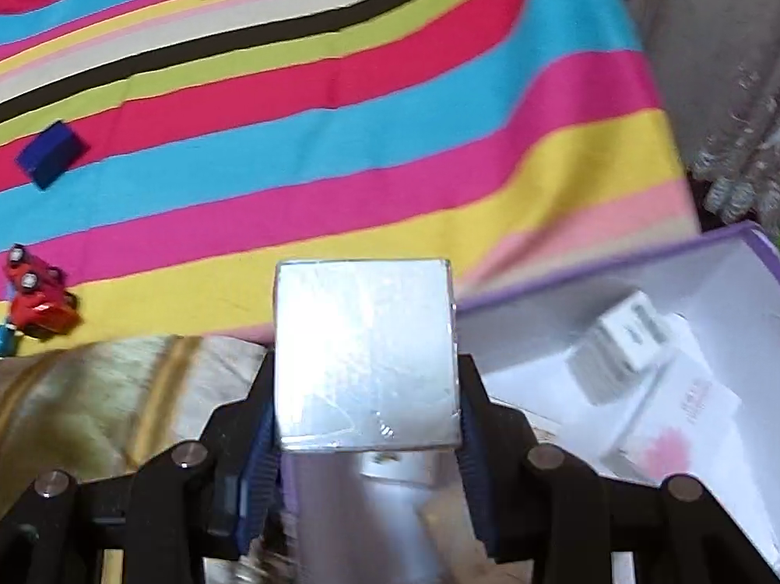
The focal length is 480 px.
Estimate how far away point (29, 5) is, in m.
0.505
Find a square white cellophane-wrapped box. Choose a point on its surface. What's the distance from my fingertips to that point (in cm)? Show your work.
Where the fingertips would meet: at (374, 373), depth ≈ 12.9 cm
Square white cellophane-wrapped box: at (364, 333), depth ≈ 10.3 cm
Forward = object depth − fingertip depth = 10.3 − 12.9 = -2.6 cm
Right of the fingertips ≈ -0.2 cm
Down from the fingertips ≈ -1.7 cm
Straight-line distance = √(forward² + right² + down²) = √((-2.6)² + (-0.2)² + (-1.7)²) = 3.1 cm
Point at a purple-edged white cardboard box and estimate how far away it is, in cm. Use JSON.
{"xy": [775, 351], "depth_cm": 22.5}
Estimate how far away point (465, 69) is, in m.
0.302
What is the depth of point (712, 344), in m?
0.288
